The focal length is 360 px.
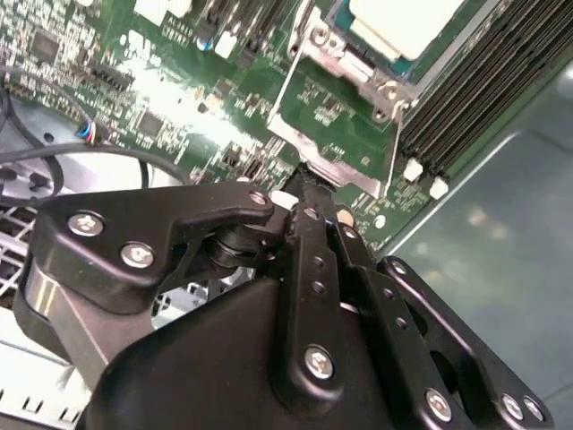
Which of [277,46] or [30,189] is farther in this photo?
[30,189]

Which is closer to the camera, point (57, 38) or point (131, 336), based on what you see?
point (131, 336)

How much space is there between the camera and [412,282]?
0.374 ft

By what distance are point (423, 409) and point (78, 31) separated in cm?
20.2

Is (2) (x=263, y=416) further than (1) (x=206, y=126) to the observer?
No

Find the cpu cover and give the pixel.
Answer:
[363,179]

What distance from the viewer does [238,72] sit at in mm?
179

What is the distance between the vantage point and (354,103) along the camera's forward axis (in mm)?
188

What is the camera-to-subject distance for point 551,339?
0.286m

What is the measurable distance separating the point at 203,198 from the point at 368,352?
5.8cm

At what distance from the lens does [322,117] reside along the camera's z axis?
0.192 meters

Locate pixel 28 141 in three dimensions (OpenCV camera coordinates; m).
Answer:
(-0.135, -0.038, 0.185)

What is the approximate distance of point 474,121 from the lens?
0.193 m

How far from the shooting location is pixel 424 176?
0.193 metres

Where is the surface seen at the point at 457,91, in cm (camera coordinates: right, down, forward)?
(9.0, -6.4, 18.5)

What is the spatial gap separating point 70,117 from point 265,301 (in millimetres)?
172

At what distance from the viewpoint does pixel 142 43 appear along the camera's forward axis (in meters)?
0.171
